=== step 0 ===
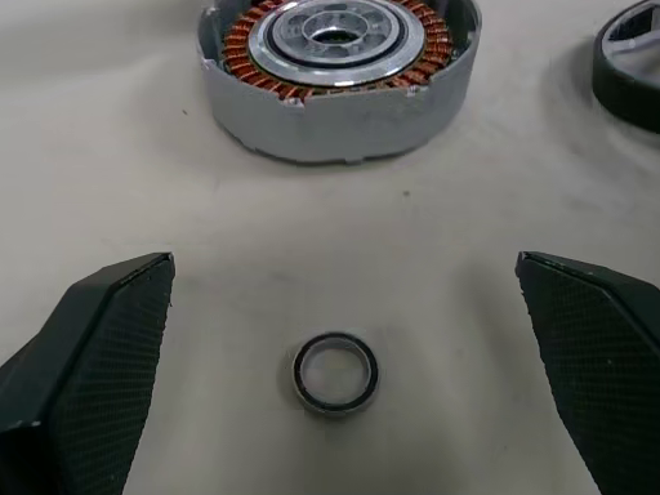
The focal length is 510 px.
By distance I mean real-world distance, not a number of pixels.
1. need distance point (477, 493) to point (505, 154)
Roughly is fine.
The distance is about 4 in.
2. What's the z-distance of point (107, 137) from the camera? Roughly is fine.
That's 7 in.
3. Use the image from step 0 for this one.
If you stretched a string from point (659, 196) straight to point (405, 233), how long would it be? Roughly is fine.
The distance is about 3 in.
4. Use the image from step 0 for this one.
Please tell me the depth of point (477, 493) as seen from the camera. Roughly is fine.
Point (477, 493) sits about 4 in away.
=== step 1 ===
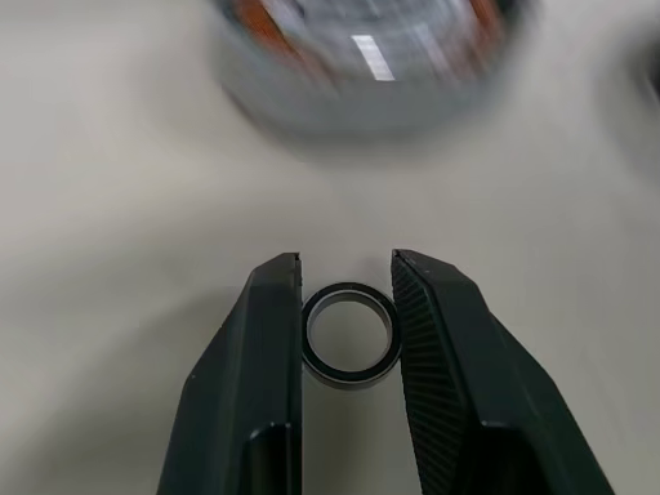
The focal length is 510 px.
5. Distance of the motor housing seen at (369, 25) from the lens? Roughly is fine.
Estimated at 5 in.
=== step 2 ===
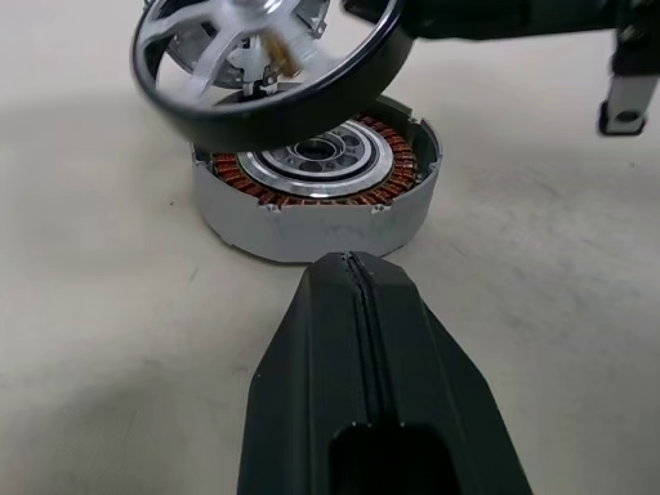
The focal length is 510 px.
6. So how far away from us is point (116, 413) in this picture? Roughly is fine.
The depth is 5 in.
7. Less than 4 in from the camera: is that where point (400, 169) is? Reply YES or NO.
NO
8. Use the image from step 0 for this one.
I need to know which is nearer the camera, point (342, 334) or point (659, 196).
Point (342, 334).
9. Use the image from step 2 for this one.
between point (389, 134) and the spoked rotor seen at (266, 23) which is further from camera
Point (389, 134) is further away.
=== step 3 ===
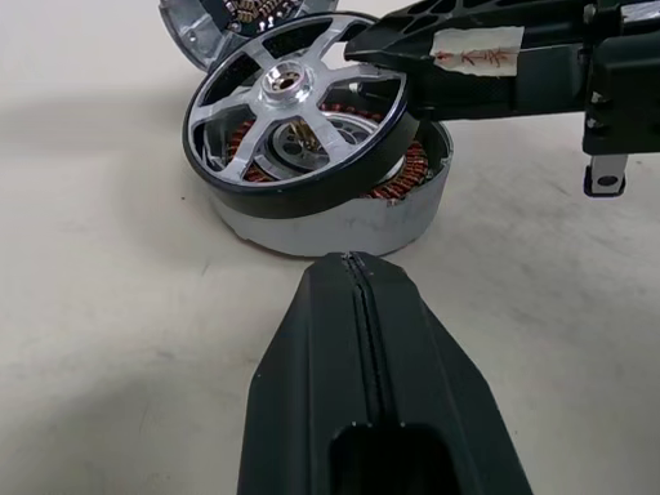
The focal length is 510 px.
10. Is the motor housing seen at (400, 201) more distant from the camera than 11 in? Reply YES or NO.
NO
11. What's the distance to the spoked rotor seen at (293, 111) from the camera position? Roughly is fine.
6 in.
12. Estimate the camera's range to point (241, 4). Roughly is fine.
Somewhere near 8 in.
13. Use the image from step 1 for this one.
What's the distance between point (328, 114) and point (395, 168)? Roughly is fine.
Roughly 1 in in a straight line.
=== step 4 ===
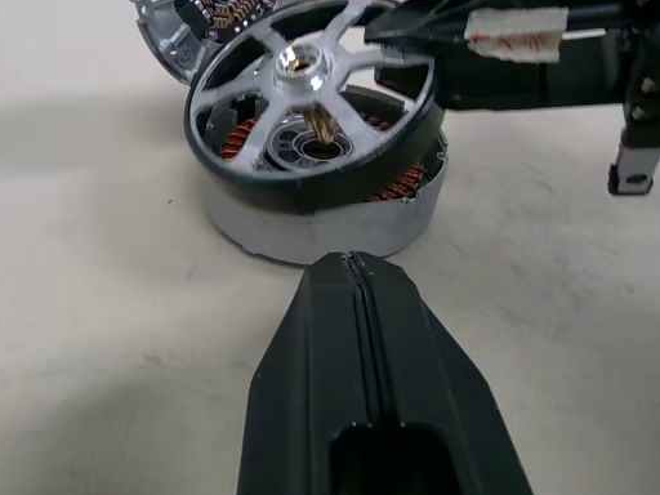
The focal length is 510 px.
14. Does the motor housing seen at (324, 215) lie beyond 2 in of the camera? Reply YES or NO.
YES
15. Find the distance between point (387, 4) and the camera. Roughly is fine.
Point (387, 4) sits about 7 in away.
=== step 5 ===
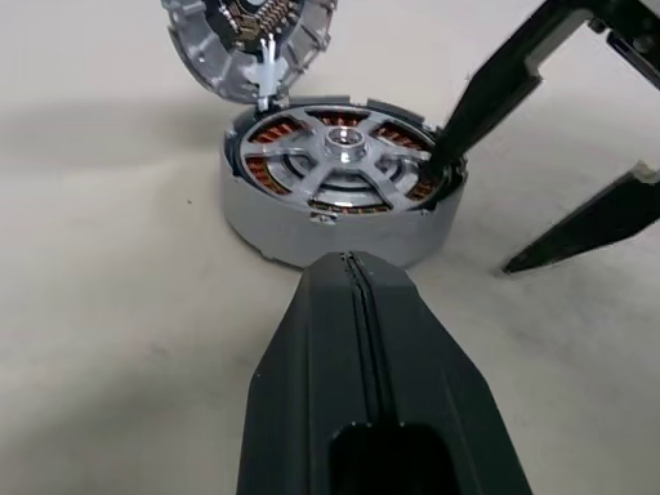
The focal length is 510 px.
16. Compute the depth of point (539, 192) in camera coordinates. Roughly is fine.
9 in from the camera.
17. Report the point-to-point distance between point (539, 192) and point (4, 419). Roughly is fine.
Best guess: 8 in.
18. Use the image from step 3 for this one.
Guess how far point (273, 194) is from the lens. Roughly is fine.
The depth is 6 in.
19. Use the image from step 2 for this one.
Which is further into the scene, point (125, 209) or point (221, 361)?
Point (125, 209) is the more distant one.
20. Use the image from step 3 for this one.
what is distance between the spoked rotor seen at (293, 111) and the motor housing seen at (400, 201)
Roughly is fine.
It comes to 2 in.
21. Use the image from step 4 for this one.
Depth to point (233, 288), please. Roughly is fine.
The depth is 6 in.
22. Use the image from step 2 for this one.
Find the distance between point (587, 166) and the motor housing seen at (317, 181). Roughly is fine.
They're about 5 in apart.
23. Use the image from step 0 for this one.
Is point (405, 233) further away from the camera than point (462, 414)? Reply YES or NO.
YES
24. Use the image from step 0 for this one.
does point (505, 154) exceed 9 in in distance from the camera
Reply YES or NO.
NO
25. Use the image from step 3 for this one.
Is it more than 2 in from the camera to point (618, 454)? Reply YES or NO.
YES
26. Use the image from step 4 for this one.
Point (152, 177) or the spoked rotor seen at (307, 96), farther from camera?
That's point (152, 177).
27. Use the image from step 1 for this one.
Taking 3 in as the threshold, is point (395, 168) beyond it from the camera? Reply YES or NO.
YES
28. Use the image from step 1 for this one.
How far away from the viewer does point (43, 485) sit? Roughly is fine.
Point (43, 485) sits about 3 in away.
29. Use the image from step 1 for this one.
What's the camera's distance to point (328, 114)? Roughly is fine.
Approximately 5 in.
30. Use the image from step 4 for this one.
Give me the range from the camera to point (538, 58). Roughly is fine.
About 5 in.
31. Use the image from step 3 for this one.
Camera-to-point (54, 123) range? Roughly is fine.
I'd say 9 in.
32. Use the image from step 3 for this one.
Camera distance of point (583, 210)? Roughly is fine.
Looks like 8 in.
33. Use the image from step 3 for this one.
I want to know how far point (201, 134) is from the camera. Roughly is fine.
Around 7 in.
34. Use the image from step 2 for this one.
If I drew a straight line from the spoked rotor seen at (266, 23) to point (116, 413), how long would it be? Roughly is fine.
Somewhere around 4 in.
